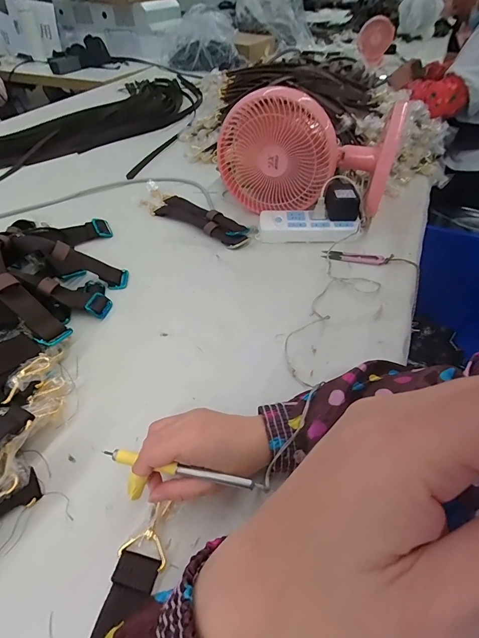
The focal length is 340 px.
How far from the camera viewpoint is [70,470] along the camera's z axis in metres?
0.349

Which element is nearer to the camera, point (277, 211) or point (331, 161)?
point (331, 161)

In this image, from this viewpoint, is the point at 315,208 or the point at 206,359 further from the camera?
the point at 315,208

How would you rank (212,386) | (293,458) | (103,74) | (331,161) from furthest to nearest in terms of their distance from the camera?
(103,74)
(331,161)
(212,386)
(293,458)

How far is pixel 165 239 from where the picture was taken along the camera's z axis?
64.9 cm

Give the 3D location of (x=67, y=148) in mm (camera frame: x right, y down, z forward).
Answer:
(-479, -473, 944)

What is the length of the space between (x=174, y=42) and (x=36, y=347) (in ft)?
6.123

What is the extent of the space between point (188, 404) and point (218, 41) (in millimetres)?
1904

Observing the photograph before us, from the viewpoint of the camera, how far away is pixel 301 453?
0.307m

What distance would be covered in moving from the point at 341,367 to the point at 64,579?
35.0 centimetres

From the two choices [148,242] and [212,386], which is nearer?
[212,386]

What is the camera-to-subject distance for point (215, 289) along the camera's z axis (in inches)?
21.53

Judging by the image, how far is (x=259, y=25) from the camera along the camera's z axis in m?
1.921

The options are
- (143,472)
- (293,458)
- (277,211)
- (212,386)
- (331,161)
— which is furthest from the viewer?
(277,211)

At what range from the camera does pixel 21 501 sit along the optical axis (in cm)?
32.1

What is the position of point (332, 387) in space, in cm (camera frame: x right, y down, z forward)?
(8.9, 6.6, 32.7)

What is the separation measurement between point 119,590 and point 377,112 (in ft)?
3.065

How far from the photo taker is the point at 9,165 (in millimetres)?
876

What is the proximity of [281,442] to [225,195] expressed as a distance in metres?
0.600

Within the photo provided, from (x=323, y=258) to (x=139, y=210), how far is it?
402mm

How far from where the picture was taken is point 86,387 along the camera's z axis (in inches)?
16.43

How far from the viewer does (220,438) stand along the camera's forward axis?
29.4 cm

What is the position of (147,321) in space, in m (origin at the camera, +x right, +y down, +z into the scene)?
(-0.136, 0.004, 0.503)
